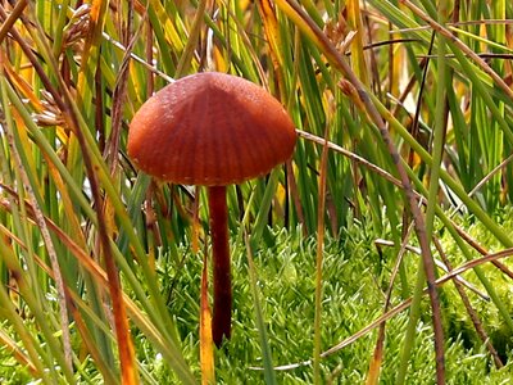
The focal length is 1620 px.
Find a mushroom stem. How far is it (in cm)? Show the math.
Pixel: (221, 265)
Edges: (217, 186), (219, 345)
Size in pixels = √((219 − 217)² + (345 − 186)²) = 159 px
Actual size ≈ 4.3 cm
Distance from the camera = focal length × actual size ÷ size in pixels = 1620 × 4.3 ÷ 159 = 43.8 cm
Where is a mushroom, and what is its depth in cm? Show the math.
Pixel: (212, 152)
Edges: (207, 72), (219, 344)
Size in pixels = √((219 − 207)² + (344 − 72)²) = 272 px
Actual size ≈ 6.8 cm
Distance from the camera = focal length × actual size ÷ size in pixels = 1620 × 6.8 ÷ 272 = 40.5 cm
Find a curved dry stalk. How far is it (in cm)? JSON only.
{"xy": [491, 256], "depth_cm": 38.0}
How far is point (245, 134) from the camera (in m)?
0.404
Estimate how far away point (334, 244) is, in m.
0.517
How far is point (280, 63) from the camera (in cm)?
49.8
